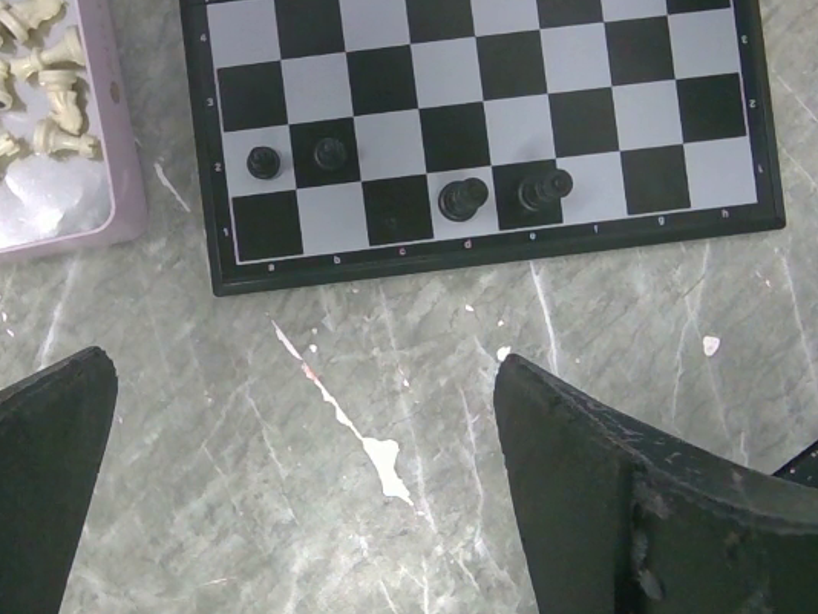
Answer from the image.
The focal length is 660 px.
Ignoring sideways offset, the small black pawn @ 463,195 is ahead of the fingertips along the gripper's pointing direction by 13 cm.
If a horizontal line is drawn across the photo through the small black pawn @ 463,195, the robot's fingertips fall below it.
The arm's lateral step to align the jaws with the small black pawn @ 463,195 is 6 cm right.
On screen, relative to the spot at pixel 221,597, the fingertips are higher.
